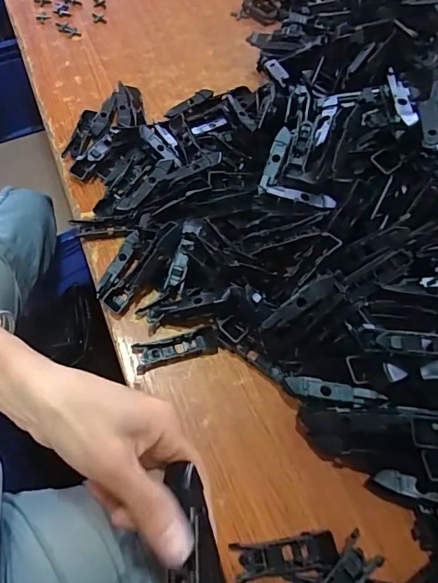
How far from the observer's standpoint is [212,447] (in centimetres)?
36.0

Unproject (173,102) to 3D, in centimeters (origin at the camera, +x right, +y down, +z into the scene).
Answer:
(-5.3, -22.0, 46.7)

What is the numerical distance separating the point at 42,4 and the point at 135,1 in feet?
0.414

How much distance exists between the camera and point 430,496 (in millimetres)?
344

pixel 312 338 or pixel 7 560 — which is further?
pixel 7 560

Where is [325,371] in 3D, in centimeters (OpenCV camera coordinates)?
(7.3, 5.3, 36.8)

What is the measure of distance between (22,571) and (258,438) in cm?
24.3

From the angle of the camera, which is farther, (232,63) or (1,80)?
(1,80)

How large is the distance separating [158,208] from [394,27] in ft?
0.908

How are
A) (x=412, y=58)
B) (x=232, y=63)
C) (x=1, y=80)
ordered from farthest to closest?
(x=1, y=80) → (x=232, y=63) → (x=412, y=58)

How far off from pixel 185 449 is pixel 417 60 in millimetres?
379

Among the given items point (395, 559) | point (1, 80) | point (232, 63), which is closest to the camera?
point (395, 559)

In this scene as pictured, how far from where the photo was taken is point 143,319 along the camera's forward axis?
0.381 m

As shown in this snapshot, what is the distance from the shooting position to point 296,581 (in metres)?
0.340

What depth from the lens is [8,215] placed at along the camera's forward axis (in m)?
0.540

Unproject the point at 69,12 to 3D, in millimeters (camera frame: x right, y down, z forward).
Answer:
(-195, -369, 486)

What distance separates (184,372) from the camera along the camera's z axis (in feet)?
1.222

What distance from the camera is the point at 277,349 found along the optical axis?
0.370 m

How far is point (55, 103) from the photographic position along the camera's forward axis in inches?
17.18

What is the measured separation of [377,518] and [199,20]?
0.542 meters

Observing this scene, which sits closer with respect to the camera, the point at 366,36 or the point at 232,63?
the point at 366,36

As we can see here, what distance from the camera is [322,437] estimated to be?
0.361 m
